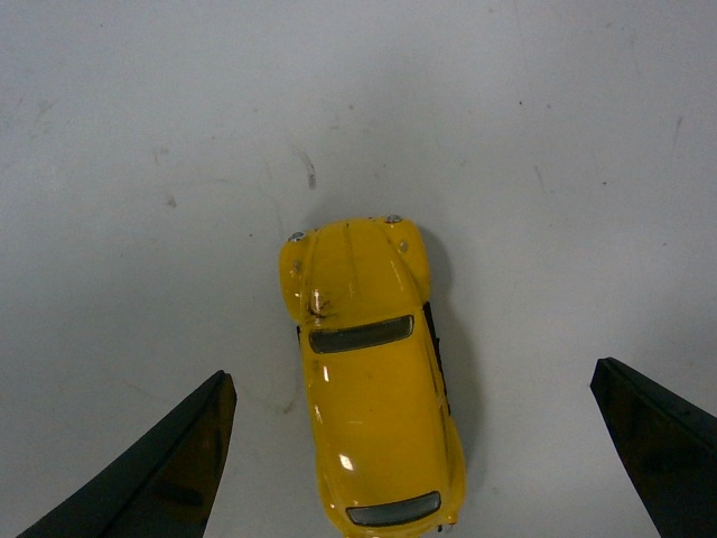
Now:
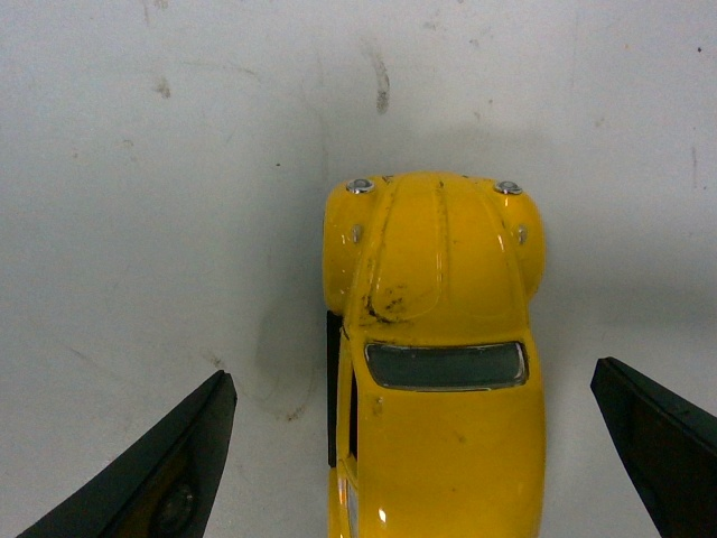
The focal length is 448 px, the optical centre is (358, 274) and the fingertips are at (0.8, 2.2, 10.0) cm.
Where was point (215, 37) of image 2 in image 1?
[200, 164]
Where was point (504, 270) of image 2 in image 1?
[392, 270]
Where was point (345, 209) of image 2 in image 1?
[289, 253]
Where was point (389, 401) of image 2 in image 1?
[323, 361]
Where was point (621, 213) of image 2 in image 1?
[495, 221]
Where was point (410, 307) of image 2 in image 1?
[335, 305]
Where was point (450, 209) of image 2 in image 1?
[352, 238]
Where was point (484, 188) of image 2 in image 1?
[379, 222]
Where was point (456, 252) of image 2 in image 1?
[359, 265]
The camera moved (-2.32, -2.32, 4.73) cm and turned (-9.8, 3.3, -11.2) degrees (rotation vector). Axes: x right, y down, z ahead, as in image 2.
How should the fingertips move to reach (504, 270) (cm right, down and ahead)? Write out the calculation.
Match in image 1: (392, 270)
Lens distortion: small
With the camera's turn undone = (392, 270) rotated by (9.8, -3.3, 11.2) degrees = (374, 197)
Shift in x = 374 − 504 = -130 px
Pixels from centre = 374 − 358 = 16 px
Depth = (focal length × move right − pixels from centre × move ahead) ÷ shift = (448 × (-2.32) − 16 × 4.73) ÷ (-130) = (-1039.36 − 75.68) ÷ (-130) = -1115.04 ÷ (-130) = 8.6 cm
Right of the camera = (x − centre x) × depth ÷ focal length = (504 − 358) × 8.6 ÷ 448 = 2.8 cm
Down from the camera = (y − centre y) × depth ÷ focal length = (270 − 274) × 8.6 ÷ 448 = -0.1 cm
Offset = (right, down, depth) − fingertips = (2.8, -0.1, 8.6) − (0.8, 2.2, 10.0) = (2.0, -2.3, -1.4) cm
Between the fingers? no
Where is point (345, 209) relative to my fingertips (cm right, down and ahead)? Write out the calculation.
Match in image 1: (289, 253)
Lens distortion: small
With the camera's turn undone = (289, 253) rotated by (9.8, -3.3, 11.2) degrees = (274, 158)
Shift in x = 274 − 345 = -71 px
Pixels from centre = 274 − 358 = -84 px
Depth = (focal length × move right − pixels from centre × move ahead) ÷ shift = (448 × (-2.32) − (-84) × 4.73) ÷ (-71) = (-1039.36 − (-397.32)) ÷ (-71) = -642.04 ÷ (-71) = 9.0 cm
Right of the camera = (x − centre x) × depth ÷ focal length = (345 − 358) × 9.0 ÷ 448 = -0.3 cm
Down from the camera = (y − centre y) × depth ÷ focal length = (209 − 274) × 9.0 ÷ 448 = -1.3 cm
Offset = (right, down, depth) − fingertips = (-0.3, -1.3, 9.0) − (0.8, 2.2, 10.0) = (-1.1, -3.5, -1.0) cm
Between the fingers? no
